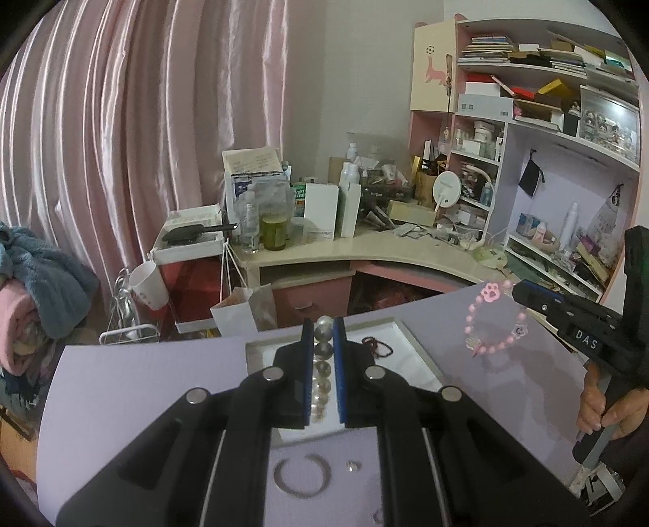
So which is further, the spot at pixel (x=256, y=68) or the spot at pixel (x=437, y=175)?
Comparing the spot at pixel (x=437, y=175) and the spot at pixel (x=256, y=68), the more distant object is the spot at pixel (x=437, y=175).
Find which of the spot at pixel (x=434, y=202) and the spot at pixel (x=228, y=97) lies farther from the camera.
When the spot at pixel (x=434, y=202) and the spot at pixel (x=228, y=97) are compared by camera distance, the farther is the spot at pixel (x=434, y=202).
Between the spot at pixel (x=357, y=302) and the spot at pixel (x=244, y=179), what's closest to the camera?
Between the spot at pixel (x=244, y=179) and the spot at pixel (x=357, y=302), the nearer to the camera turns out to be the spot at pixel (x=244, y=179).
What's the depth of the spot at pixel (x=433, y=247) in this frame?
The z-distance from the camera to the spot at pixel (x=433, y=247) is 0.898 meters.
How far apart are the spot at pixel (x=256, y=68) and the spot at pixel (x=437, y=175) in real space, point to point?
Taking depth into account, the spot at pixel (x=256, y=68) and the spot at pixel (x=437, y=175) are 0.942 meters apart.
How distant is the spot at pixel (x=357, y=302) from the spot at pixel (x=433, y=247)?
The vector from the spot at pixel (x=433, y=247) to the spot at pixel (x=357, y=302) has a length of 0.456 meters.
